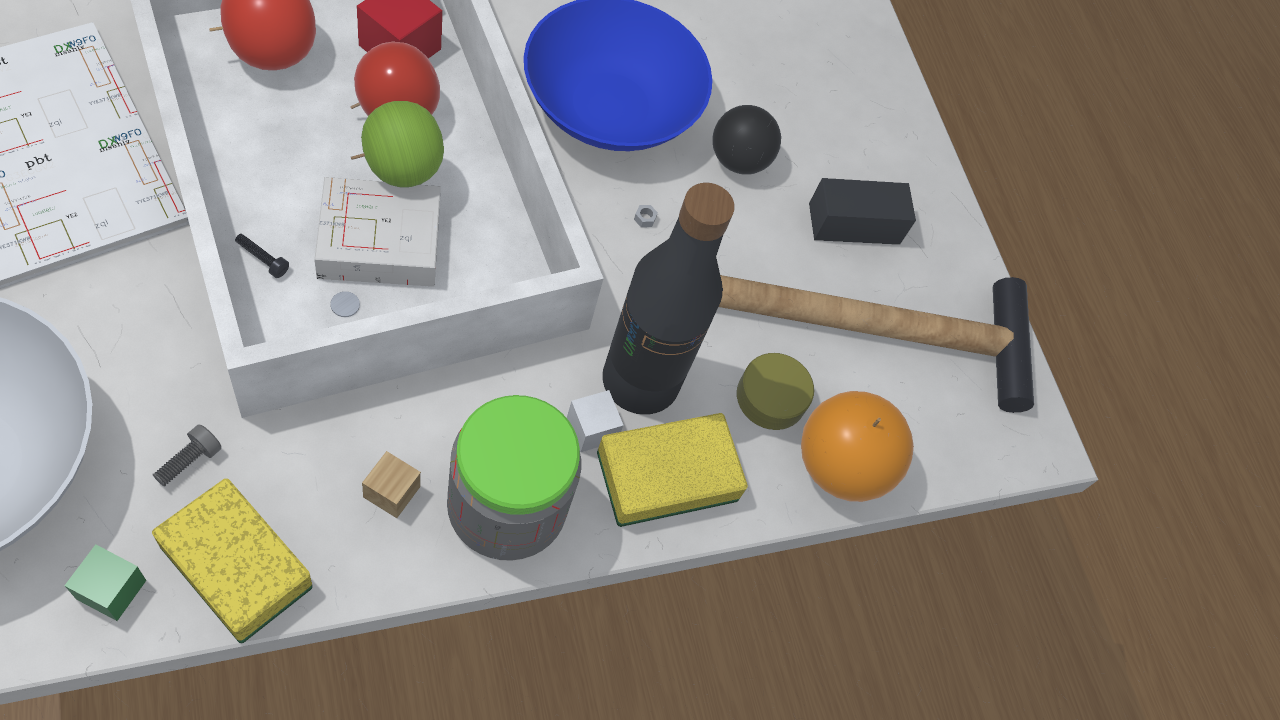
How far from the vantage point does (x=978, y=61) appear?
2.40m

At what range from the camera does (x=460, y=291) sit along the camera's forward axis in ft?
2.97

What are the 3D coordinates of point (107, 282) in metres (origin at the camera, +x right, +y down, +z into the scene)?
(-0.384, -0.056, 0.862)

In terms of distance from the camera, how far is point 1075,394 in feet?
6.79

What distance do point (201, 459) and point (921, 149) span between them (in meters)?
0.65

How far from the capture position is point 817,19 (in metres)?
1.10

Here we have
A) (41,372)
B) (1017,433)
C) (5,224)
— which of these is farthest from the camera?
(1017,433)

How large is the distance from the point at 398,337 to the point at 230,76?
30.6 cm

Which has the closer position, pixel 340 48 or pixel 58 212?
pixel 58 212

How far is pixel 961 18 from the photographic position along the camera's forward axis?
8.037ft

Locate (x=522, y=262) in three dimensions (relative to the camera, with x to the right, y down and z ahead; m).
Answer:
(-0.091, -0.076, 0.927)

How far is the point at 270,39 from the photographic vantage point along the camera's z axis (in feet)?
3.00

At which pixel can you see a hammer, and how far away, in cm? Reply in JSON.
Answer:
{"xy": [911, 326], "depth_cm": 93.7}

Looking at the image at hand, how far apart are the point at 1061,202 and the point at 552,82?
1.54 m

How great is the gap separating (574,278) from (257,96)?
1.054 ft

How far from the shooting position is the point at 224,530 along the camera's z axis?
30.08 inches

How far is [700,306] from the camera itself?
761 mm
